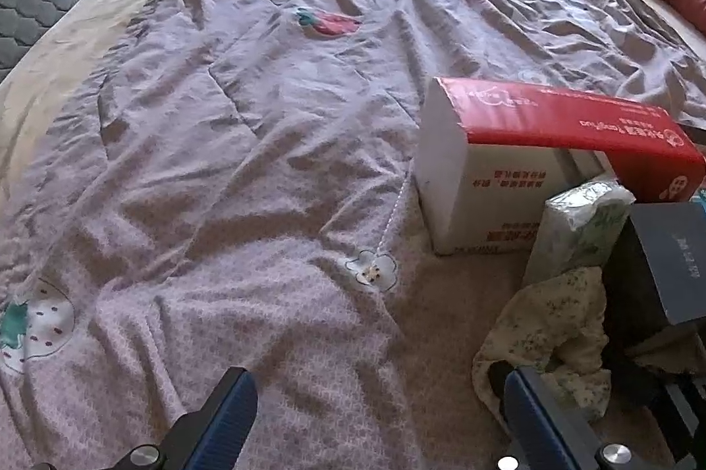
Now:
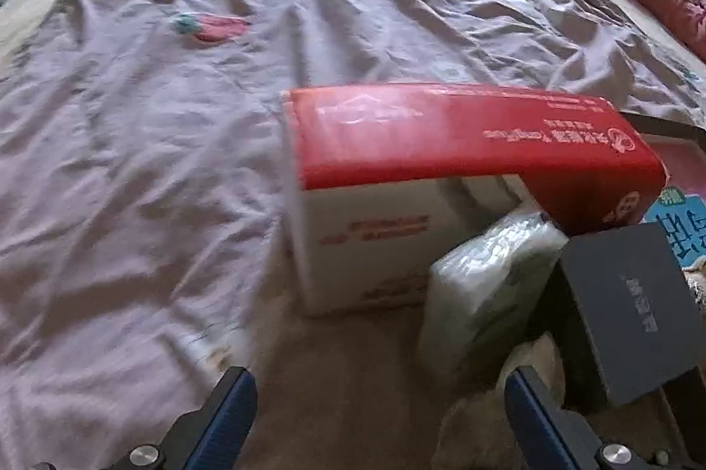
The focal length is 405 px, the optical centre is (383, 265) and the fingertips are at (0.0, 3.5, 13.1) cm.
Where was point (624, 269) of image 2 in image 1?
[675, 231]
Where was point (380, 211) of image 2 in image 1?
[516, 165]
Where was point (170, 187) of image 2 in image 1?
[317, 146]
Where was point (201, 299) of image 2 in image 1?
[350, 233]
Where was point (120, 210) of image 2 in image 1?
[272, 160]
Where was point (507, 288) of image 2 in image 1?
[593, 227]
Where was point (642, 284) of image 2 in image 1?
[688, 243]
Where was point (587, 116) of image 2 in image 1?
[649, 119]
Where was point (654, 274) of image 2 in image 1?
[698, 241]
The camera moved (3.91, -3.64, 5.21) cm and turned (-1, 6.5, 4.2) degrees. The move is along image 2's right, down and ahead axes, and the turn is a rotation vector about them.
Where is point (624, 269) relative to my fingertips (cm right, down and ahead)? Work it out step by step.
In image 1: (675, 231)
Lens distortion: too large to triangulate
Depth by eye: about 15.6 cm
Right of the camera: about 10.6 cm
Down from the camera: about 0.2 cm
Offset = (right, down, depth) - fingertips = (10.6, 0.2, 15.6) - (0.0, 3.5, 13.1) = (10.6, -3.3, 2.5) cm
Would closing now pinch that exact spot? no
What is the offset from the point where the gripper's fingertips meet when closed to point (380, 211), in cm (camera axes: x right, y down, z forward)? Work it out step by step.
In image 1: (516, 165)
Lens distortion: too large to triangulate
Depth by eye: about 13.4 cm
Right of the camera = (x - centre x) * depth / focal length = (380 - 383) * 13.4 / 405 = -0.1 cm
Down from the camera = (y - centre y) * depth / focal length = (211 - 265) * 13.4 / 405 = -1.8 cm
Offset = (right, down, depth) - fingertips = (-0.1, -1.8, 13.4) - (0.0, 3.5, 13.1) = (-0.1, -5.3, 0.3) cm
Would closing now pinch that exact spot? no
